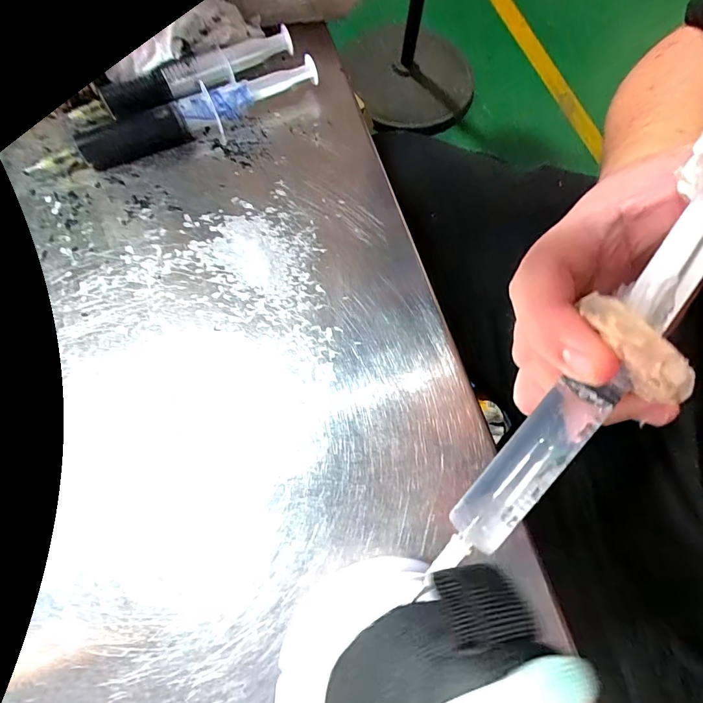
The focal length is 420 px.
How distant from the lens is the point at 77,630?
0.574 feet

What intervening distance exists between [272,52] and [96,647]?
331mm

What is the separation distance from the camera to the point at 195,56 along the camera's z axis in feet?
0.839

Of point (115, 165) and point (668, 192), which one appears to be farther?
point (115, 165)

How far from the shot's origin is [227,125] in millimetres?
256

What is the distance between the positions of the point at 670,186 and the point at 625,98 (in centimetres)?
18.1

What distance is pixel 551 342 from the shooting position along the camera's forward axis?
120 mm

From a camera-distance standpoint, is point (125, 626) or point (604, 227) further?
point (125, 626)

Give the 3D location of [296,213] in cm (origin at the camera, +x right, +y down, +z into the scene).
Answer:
(-3.2, -8.0, 24.4)

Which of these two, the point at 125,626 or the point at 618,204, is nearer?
the point at 618,204

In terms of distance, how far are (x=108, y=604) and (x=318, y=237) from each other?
20.1cm

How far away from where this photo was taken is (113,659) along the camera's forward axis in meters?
0.173

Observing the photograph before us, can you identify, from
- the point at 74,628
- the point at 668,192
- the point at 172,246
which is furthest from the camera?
the point at 172,246

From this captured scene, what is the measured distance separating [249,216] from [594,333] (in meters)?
0.193

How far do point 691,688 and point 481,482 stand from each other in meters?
0.301

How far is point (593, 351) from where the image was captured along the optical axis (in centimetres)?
11.0

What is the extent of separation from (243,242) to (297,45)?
0.135 meters

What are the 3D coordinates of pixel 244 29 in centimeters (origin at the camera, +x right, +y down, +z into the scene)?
(-6.6, -19.9, 26.0)

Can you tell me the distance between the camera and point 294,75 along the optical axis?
10.16 inches

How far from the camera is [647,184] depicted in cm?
14.5

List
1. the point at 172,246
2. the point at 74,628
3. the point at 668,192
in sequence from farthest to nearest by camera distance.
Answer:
the point at 172,246 > the point at 74,628 > the point at 668,192

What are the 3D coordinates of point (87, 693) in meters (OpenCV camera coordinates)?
(-0.106, 0.137, 0.169)

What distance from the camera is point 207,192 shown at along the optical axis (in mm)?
246
